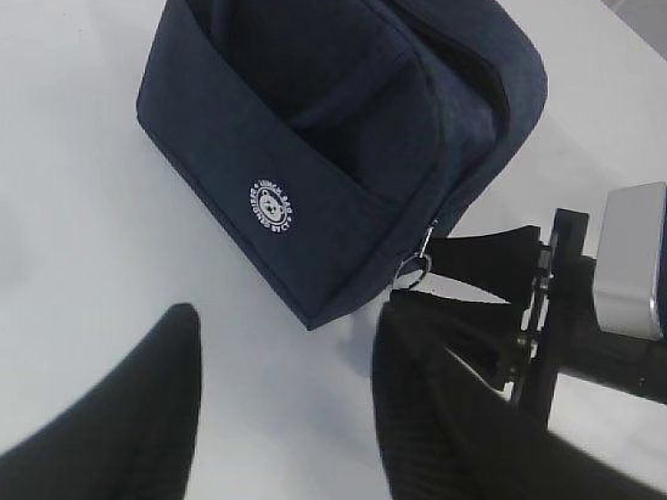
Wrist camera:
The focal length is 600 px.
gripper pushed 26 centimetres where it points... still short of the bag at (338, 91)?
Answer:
no
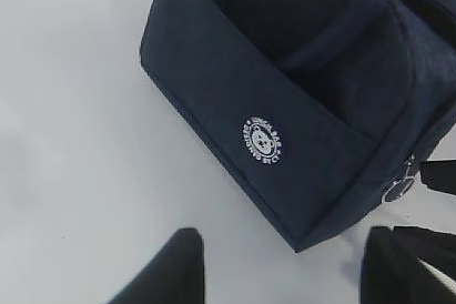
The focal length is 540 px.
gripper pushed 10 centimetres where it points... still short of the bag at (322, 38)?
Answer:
yes
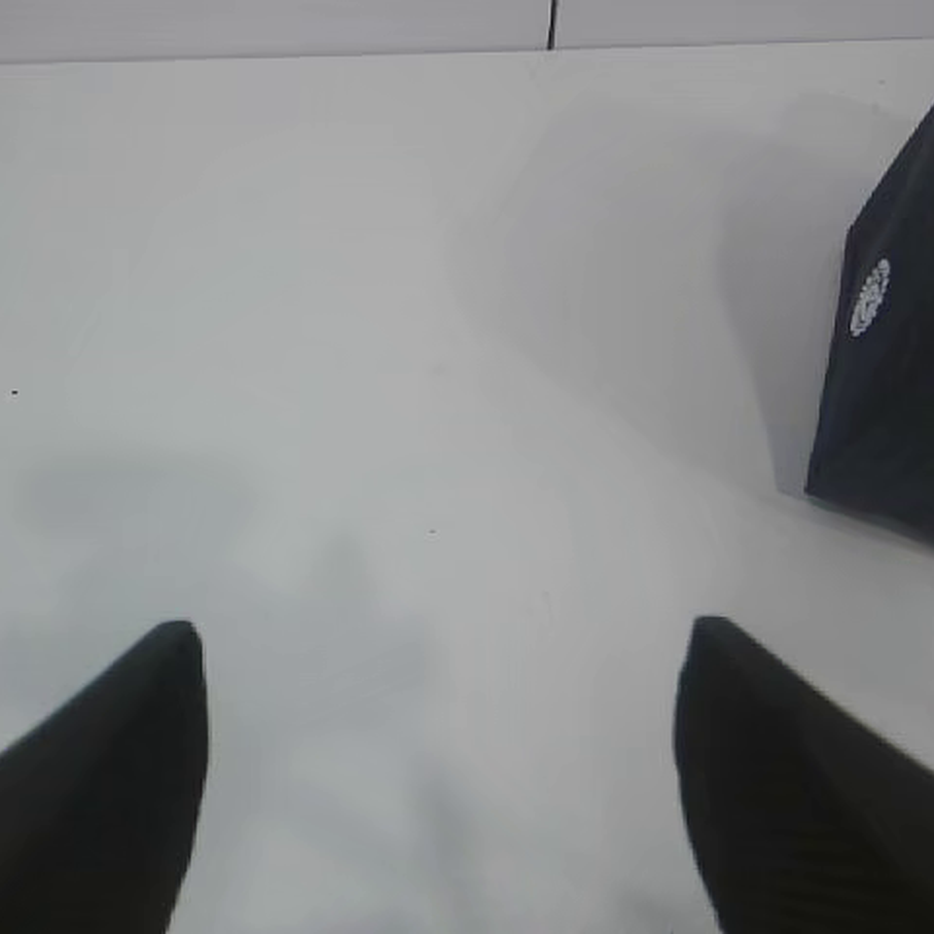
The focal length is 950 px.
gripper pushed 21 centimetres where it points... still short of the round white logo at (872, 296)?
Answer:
yes
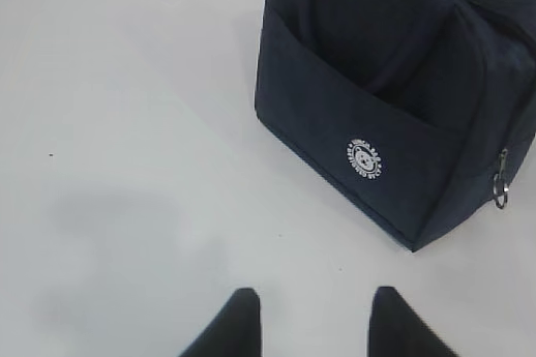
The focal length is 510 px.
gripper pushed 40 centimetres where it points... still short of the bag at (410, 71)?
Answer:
no
